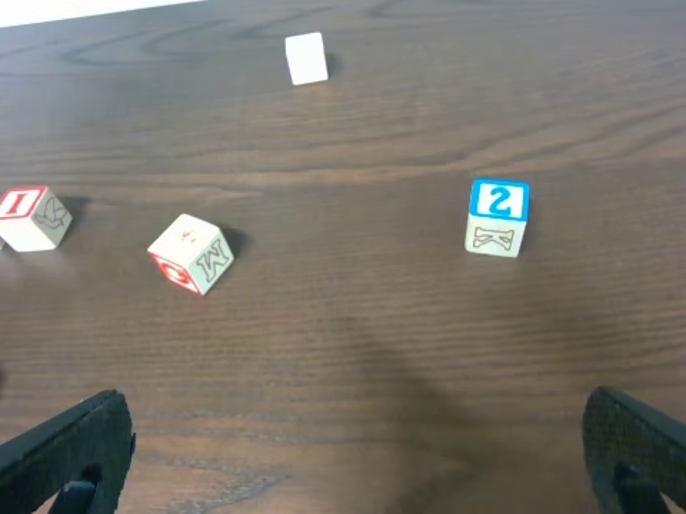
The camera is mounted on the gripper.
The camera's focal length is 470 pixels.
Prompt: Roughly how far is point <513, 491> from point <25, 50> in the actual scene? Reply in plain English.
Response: Point <513, 491> and point <25, 50> are 25.0 in apart.

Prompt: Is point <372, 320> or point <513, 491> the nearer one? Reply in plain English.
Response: From the camera's viewpoint, the closer of point <372, 320> and point <513, 491> is point <513, 491>.

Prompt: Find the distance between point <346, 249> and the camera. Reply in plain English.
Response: Seen from the camera, point <346, 249> lies at a depth of 10.9 in.

